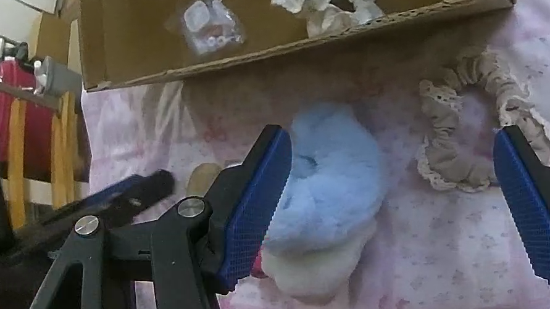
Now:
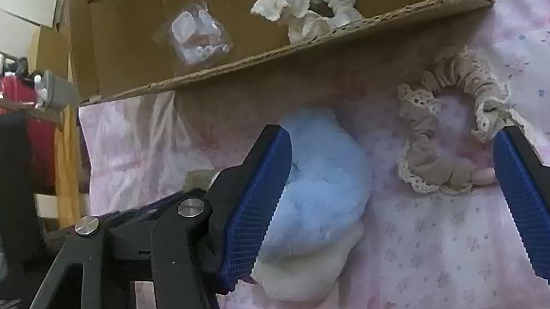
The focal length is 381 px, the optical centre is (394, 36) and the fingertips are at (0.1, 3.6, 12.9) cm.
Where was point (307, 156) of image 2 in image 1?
[325, 151]
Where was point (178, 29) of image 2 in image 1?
[190, 19]
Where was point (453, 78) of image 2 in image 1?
[475, 76]
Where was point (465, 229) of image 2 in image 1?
[482, 227]
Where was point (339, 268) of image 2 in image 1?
[353, 264]
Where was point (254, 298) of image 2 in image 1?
[262, 294]
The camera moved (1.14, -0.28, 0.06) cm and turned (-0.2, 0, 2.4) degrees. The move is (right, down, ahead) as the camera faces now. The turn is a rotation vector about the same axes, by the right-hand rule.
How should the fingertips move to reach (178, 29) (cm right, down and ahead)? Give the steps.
In image 1: (190, 19)
Lens distortion: too large to triangulate
Estimated depth ≈ 27.3 cm
Right of the camera ≈ -17.6 cm
Down from the camera ≈ -0.5 cm
From the fingertips = (right, down, depth) - fingertips = (-17.6, -0.5, 27.3) - (0.1, 3.6, 12.9) = (-17.7, -4.1, 14.4) cm
If I closed now, would that point be between the fingertips? no
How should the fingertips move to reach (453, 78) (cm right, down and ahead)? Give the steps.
In image 1: (475, 76)
Lens distortion: small
Without the rotation = (475, 76) rotated by (0.2, 0, -2.4) degrees = (477, 71)
Disparity in x = 477 - 453 = 24 px
Pixels from centre = 477 - 394 = 83 px
Depth = (focal length · move right - pixels from centre · move ahead) / disparity = (381 · 1.14 - 83 · 0.06) / 24 = (434.34 - 4.98) / 24 = 429.36 / 24 = 17.9 cm
Right of the camera = (x - centre x) · depth / focal length = (453 - 394) · 17.9 / 381 = 2.8 cm
Down from the camera = (y - centre y) · depth / focal length = (78 - 36) · 17.9 / 381 = 2.0 cm
From the fingertips = (right, down, depth) - fingertips = (2.8, 2.0, 17.9) - (0.1, 3.6, 12.9) = (2.7, -1.6, 5.0) cm
If I closed now, would that point be between the fingertips? no
